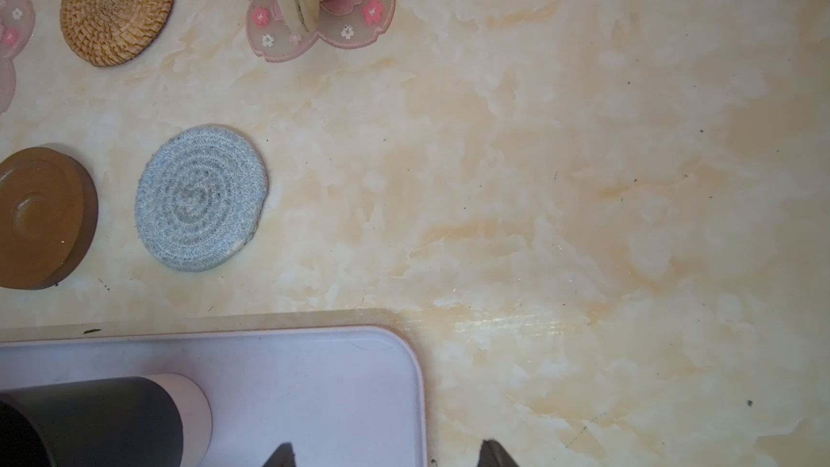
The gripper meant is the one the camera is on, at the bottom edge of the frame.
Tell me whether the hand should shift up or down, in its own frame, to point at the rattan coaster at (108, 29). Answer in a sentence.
To aim directly at the rattan coaster at (108, 29), the end effector must shift, in its own frame, up.

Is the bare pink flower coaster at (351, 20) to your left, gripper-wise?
Yep

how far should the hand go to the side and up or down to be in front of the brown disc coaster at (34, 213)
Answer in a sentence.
Adjust 28.7 cm to the left and 1.1 cm up.

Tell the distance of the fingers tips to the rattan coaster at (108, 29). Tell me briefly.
Around 38.8 cm to the rattan coaster at (108, 29).

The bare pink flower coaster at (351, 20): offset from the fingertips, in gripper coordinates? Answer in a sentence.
Measured from the fingertips in the gripper frame, the bare pink flower coaster at (351, 20) lies 2.3 cm to the left, 14.0 cm up and 24.1 cm forward.

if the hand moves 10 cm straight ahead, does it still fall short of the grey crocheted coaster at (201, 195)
Yep

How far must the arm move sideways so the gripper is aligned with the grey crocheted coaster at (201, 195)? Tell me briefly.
Just about 13.7 cm to the left.

